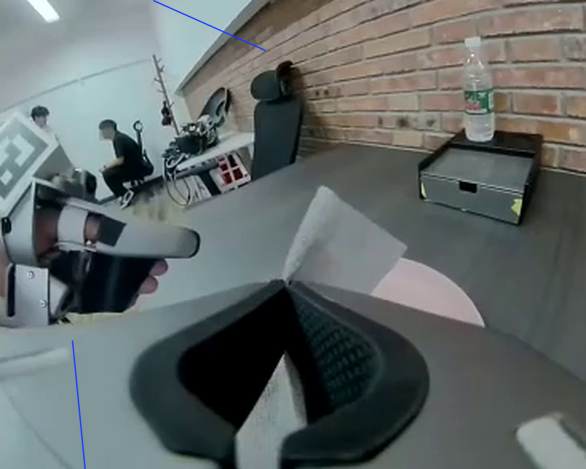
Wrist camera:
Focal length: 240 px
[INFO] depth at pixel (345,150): 83 centimeters
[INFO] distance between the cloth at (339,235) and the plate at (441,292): 21 centimeters
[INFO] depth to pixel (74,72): 236 centimeters
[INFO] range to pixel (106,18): 219 centimeters
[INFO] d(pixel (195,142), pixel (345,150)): 98 centimeters
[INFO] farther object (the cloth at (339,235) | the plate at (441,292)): the plate
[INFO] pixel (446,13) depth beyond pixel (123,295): 17 centimeters
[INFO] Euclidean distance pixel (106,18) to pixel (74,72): 104 centimeters
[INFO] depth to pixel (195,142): 133 centimeters
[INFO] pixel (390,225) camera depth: 44 centimeters
